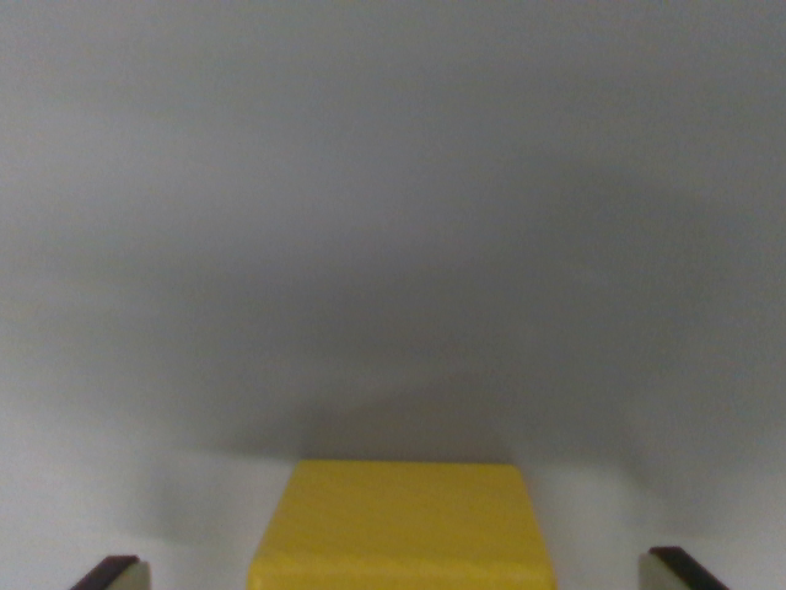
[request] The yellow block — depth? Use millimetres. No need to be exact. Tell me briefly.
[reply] 114 mm or so.
